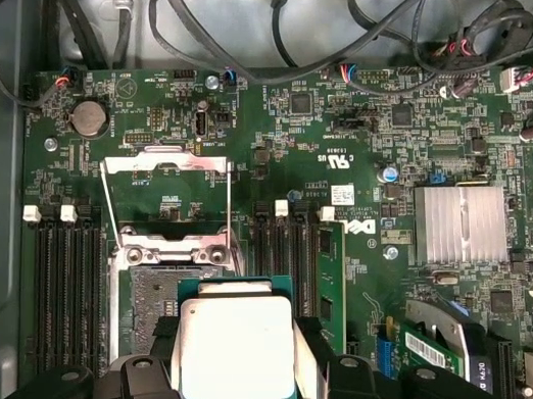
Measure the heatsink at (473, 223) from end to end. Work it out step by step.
Actual size ≈ 4.6 cm
Opposite edges: (415, 225), (505, 222)
Size in the image = √((505 − 415)² + (225 − 222)²) = 90 px
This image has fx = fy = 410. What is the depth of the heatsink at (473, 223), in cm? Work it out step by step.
Distance = focal length × actual size / size in the image = 410 × 4.6 / 90 = 21.0 cm
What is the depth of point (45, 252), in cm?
22.8
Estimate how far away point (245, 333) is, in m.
0.15
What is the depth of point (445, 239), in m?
0.22
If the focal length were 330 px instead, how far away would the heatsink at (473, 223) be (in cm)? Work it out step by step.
Distance = focal length × actual size / size in the image = 330 × 4.6 / 90 = 16.9 cm
